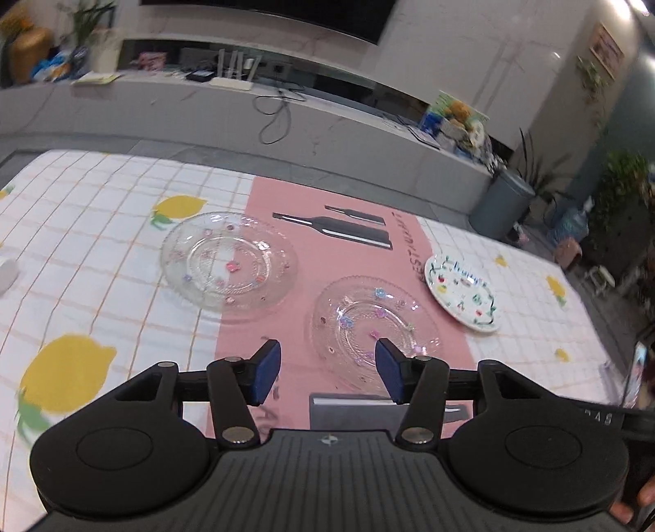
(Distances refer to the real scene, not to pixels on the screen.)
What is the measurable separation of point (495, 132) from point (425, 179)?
65.7 centimetres

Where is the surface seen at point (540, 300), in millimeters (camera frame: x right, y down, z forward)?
(433, 55, 513)

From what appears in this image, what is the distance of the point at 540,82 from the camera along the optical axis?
4.231ft

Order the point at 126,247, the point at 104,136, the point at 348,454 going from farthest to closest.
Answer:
1. the point at 104,136
2. the point at 126,247
3. the point at 348,454

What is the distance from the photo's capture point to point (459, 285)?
0.431 meters

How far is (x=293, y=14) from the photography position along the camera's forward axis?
100.9 cm

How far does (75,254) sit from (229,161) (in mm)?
1141

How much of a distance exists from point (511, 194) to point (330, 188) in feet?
3.195

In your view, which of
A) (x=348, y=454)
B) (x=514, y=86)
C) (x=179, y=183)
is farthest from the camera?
(x=514, y=86)

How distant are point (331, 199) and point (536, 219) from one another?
7.837ft

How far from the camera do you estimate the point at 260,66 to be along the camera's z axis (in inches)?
48.45

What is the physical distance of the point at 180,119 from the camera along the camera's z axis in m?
1.161

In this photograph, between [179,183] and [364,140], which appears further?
[364,140]

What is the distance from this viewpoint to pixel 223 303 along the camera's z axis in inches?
11.12

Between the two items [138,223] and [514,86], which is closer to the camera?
[138,223]

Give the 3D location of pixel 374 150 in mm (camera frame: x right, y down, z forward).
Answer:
(227, -603, 1406)

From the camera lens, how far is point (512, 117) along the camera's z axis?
1491 millimetres

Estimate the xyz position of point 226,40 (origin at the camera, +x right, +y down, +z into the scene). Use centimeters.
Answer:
(-50.3, -115.2, 112.4)

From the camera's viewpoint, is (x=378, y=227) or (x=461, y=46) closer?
(x=378, y=227)

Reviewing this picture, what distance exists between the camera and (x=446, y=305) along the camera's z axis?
0.378 metres

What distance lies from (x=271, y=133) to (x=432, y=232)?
104.7 centimetres

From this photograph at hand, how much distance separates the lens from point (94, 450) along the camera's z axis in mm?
43

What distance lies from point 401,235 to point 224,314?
0.308 m
